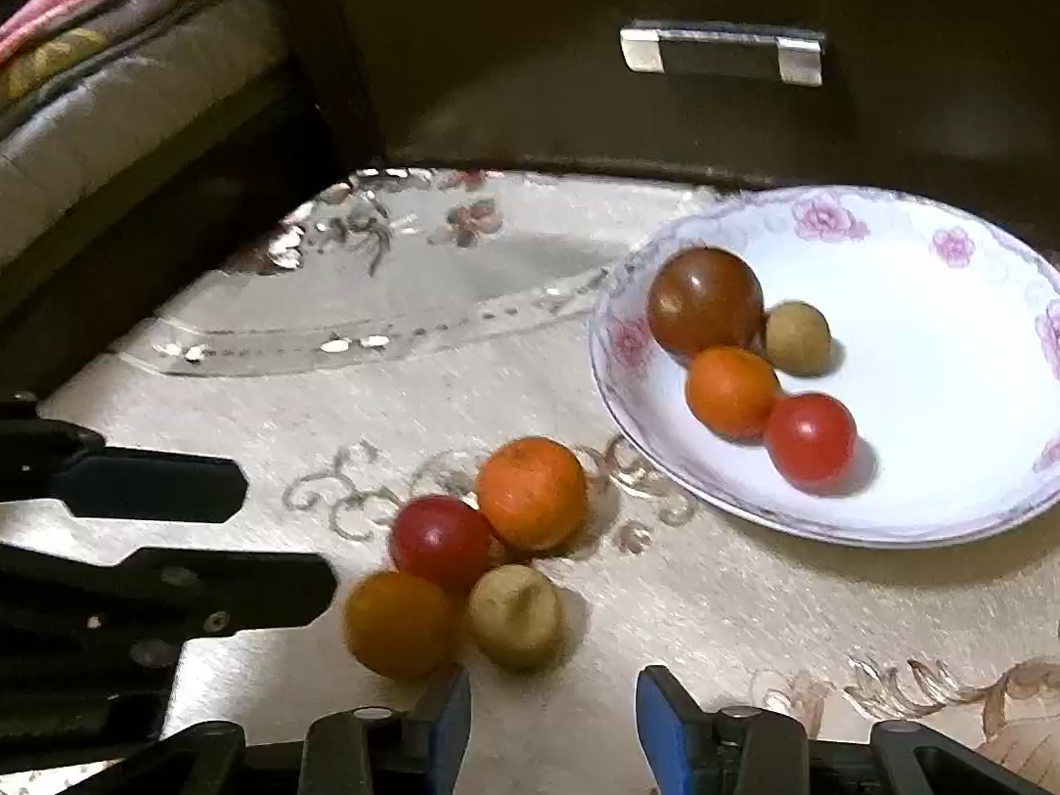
Determine whether the white floral plate at <983, 365> or the yellow-orange fruit at <398, 624> is closer to the camera.
Answer:
the yellow-orange fruit
Find the distance between the metal handle at <721, 52> and the camera. Report lengths in inches.
Answer:
10.2 inches
Depth of the red tomato at <440, 543> from the viewer, in inches?
Answer:
8.3 inches
Wider than 2 inches? I mean the tan fruit at <515, 616>.
Answer:
no
